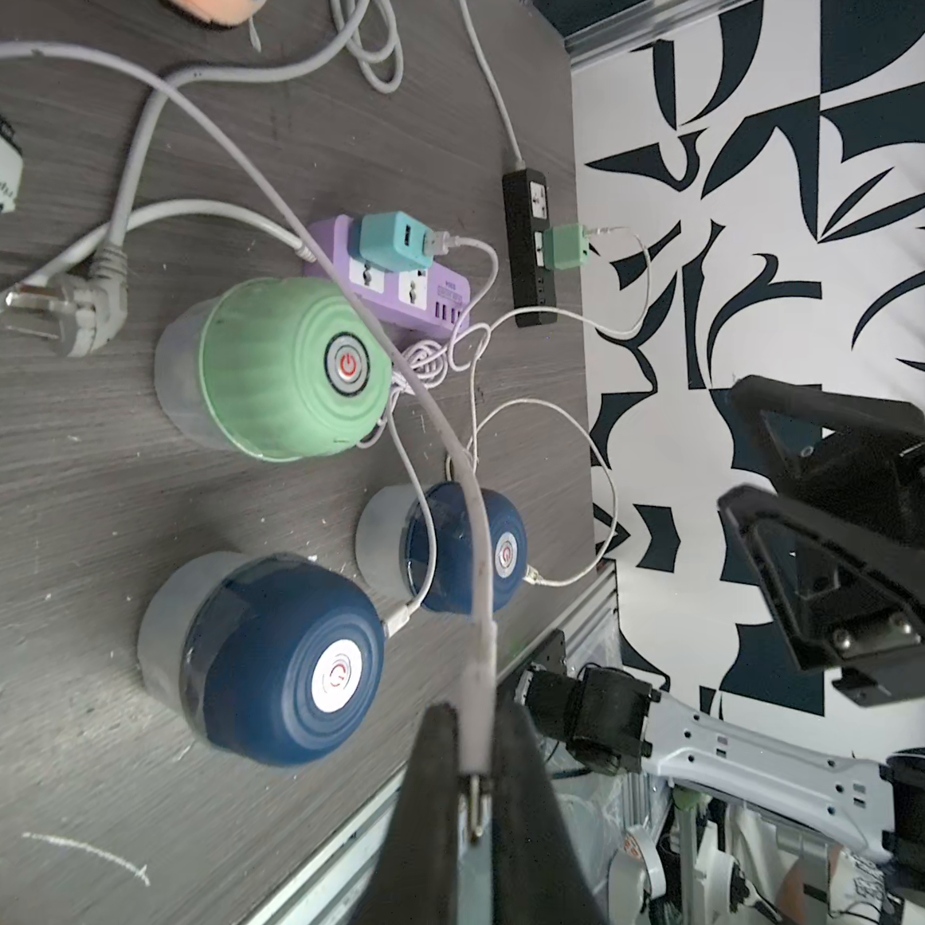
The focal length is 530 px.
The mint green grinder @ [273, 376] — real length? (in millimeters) It measures roughly 124mm.
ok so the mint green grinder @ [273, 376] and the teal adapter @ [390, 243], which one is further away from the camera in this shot It would be the teal adapter.
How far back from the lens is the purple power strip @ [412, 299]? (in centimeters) Its depth is about 42.2cm.
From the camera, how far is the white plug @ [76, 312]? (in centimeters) Somewhere near 23.5cm.
